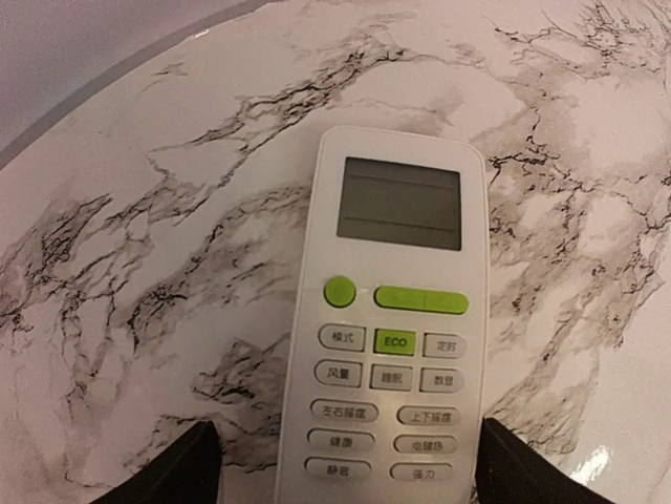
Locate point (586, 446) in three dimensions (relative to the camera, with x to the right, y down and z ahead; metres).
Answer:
(0.092, 0.070, 0.098)

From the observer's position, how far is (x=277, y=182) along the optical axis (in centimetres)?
12.1

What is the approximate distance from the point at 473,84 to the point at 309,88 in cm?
7.2

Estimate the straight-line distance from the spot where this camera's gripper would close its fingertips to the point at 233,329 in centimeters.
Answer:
4.9

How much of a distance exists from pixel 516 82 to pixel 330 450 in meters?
0.169

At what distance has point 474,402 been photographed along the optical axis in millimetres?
88

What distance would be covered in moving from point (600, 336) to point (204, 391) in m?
0.144

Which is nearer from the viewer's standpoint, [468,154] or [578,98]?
[468,154]

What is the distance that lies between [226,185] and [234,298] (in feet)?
0.134

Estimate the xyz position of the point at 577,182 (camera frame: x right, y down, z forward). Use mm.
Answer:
(101, -33, 127)

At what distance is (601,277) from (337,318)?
0.108m

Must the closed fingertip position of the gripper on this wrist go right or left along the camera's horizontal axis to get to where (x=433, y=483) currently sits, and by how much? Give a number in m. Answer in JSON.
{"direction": "right", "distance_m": 0.024}

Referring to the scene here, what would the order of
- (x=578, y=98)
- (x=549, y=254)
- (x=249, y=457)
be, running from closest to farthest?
(x=249, y=457) < (x=549, y=254) < (x=578, y=98)

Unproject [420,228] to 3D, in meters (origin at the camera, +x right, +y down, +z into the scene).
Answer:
(0.023, -0.009, 0.101)

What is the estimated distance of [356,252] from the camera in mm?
98

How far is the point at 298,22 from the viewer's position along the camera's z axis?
0.146 metres

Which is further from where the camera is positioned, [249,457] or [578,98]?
[578,98]

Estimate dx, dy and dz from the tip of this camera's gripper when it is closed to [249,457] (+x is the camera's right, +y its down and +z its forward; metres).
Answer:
(-0.030, 0.008, 0.003)

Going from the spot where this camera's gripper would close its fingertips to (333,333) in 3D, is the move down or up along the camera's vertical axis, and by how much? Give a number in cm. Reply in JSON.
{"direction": "up", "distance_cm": 3.4}

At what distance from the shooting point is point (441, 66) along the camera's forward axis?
0.140 metres

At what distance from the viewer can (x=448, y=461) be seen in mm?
84

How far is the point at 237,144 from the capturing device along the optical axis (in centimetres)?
12.5

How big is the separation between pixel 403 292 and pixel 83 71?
19.9 centimetres

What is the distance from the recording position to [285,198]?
0.119 meters

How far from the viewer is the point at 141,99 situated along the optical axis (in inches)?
5.18

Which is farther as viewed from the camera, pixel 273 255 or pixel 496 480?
pixel 273 255

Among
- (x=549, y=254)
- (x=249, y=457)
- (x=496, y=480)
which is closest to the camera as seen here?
(x=496, y=480)
